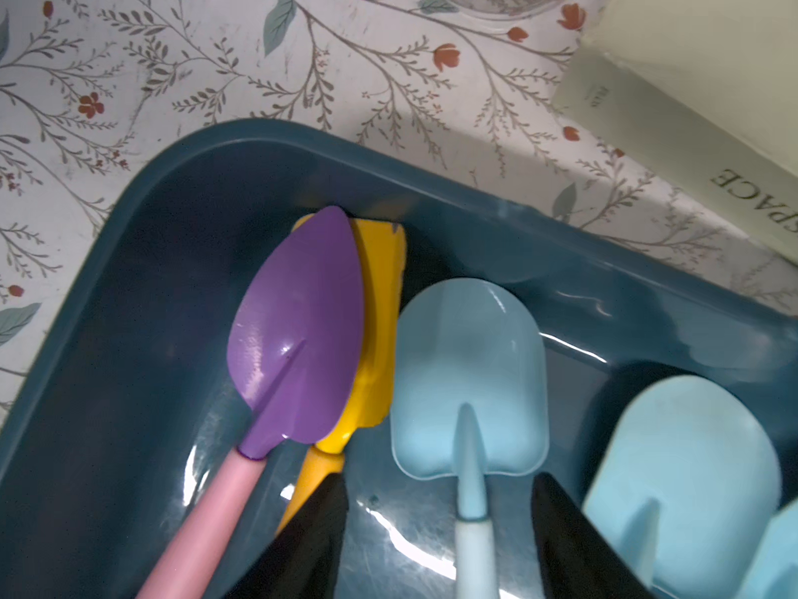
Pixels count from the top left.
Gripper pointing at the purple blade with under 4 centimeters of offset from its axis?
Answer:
No
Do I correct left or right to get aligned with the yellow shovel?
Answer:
Left
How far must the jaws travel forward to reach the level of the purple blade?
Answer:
6.3 centimeters
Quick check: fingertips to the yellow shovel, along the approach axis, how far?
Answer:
7.1 centimeters
